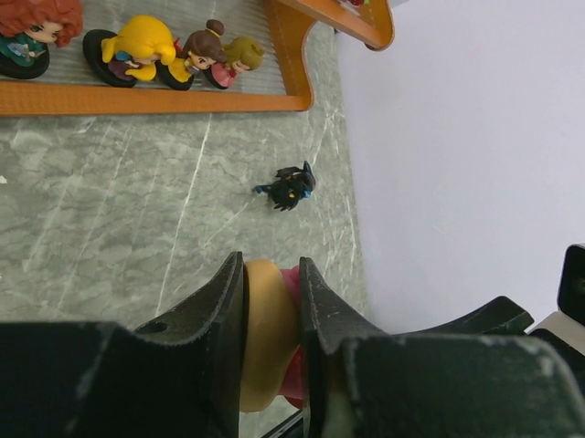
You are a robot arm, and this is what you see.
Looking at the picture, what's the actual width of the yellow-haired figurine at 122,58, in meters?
Best guess: 0.039 meters.
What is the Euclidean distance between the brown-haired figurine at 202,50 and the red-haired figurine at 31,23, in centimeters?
Around 13.4 centimeters.
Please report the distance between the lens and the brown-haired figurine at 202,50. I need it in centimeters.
Close to 30.6 centimeters.
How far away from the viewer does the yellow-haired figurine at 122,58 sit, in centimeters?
26.3 centimeters from the camera.
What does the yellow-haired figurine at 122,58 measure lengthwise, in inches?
It comes to about 2.6 inches.
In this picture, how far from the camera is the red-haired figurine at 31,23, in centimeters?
Estimated at 19.6 centimeters.
